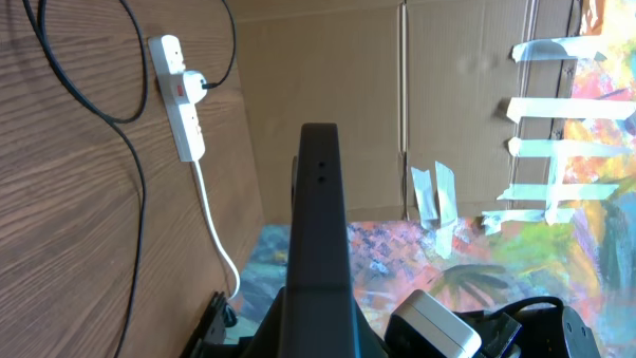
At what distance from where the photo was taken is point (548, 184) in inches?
38.34

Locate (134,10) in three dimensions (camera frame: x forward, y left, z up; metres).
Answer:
(0.504, 0.268, 0.247)

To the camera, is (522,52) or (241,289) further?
(241,289)

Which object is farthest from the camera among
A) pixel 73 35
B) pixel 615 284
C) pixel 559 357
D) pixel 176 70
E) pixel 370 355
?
pixel 615 284

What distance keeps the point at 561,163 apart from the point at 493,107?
0.264 m

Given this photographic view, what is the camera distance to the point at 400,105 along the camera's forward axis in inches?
36.60

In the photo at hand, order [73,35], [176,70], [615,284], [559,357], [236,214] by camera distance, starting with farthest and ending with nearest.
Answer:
[615,284]
[236,214]
[176,70]
[73,35]
[559,357]

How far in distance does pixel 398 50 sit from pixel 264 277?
2.712 feet

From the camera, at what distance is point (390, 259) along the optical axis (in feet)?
3.645

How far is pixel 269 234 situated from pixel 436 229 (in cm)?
52.8

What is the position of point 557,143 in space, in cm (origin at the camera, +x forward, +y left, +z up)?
(93.1, -65.9, 9.9)

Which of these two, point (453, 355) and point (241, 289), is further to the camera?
point (241, 289)

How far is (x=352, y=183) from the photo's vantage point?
3.360ft

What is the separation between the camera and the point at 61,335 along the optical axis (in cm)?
35.0

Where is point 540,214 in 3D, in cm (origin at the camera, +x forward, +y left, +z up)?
(101.0, -66.5, -10.8)

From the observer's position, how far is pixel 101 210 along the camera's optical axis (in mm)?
415

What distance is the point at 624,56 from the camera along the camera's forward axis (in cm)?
84.9

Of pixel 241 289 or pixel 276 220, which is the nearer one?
pixel 276 220

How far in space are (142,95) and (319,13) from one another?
536 mm

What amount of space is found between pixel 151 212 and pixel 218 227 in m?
0.238

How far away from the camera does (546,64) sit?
86.3 cm

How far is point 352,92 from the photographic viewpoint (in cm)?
93.0

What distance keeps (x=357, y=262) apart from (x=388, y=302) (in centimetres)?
19.6
